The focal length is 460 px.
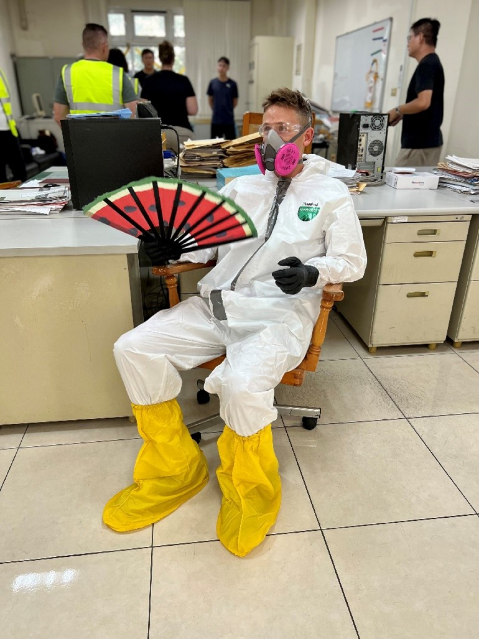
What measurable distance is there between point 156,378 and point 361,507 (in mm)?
790

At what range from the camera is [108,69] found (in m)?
2.88

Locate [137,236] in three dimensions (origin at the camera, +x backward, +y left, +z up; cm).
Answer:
(-139, 31, 25)

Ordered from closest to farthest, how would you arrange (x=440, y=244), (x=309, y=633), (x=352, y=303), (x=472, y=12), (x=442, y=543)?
(x=309, y=633) → (x=442, y=543) → (x=440, y=244) → (x=352, y=303) → (x=472, y=12)

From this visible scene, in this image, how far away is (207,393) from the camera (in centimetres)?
202

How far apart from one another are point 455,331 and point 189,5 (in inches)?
261

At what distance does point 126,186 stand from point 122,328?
2.01 feet

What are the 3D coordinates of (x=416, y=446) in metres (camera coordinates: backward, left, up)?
(-1.79, -0.68, -0.49)

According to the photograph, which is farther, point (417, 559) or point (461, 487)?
point (461, 487)

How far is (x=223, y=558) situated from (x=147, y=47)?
308 inches

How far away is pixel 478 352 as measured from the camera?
244 centimetres

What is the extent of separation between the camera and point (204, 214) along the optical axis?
1292mm

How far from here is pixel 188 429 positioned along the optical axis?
1747 mm

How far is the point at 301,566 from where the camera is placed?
131 cm

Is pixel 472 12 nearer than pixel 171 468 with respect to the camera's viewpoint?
No

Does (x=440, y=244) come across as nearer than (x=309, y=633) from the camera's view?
No

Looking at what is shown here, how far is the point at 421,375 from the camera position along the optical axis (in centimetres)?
225

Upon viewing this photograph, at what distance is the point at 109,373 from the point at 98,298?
302 mm

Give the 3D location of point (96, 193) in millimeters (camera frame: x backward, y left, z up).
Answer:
(-1874, 579, 508)

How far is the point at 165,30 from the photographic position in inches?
282

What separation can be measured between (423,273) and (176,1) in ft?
22.1

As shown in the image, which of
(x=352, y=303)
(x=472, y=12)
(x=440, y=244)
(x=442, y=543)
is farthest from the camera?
(x=472, y=12)

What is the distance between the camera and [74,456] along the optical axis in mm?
1719
